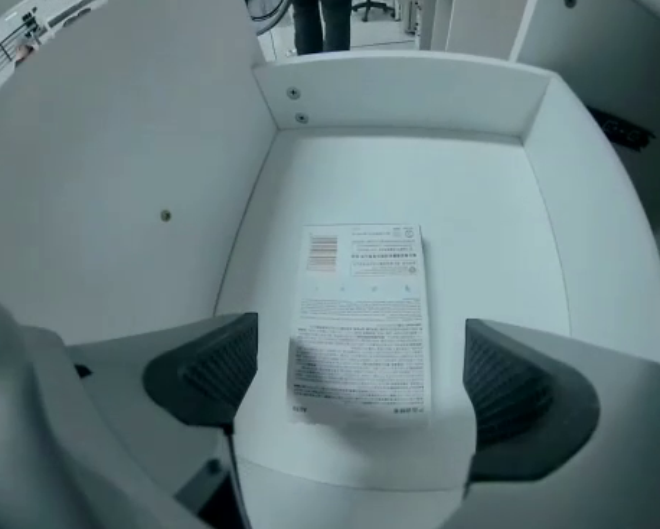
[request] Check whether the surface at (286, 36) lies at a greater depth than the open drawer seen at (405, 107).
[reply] yep
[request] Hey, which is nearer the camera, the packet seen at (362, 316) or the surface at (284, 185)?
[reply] the packet seen at (362, 316)
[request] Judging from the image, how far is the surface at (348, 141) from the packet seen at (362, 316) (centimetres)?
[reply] about 17.3 centimetres
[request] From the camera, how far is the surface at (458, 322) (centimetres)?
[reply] about 13.6 centimetres
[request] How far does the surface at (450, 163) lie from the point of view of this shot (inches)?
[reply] about 6.8 inches
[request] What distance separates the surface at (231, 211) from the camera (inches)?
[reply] about 7.2 inches
